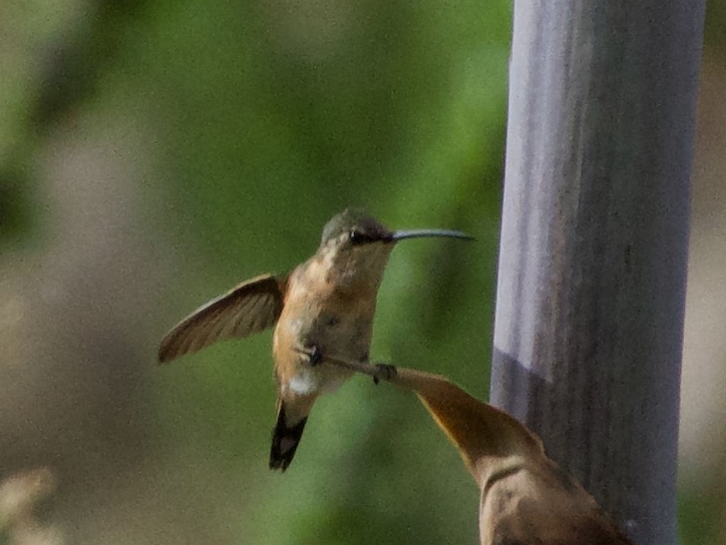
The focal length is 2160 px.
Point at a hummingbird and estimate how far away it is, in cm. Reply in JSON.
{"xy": [305, 317], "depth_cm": 53.4}
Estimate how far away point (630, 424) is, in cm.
35.7
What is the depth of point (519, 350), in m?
0.36
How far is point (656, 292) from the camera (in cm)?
35.7
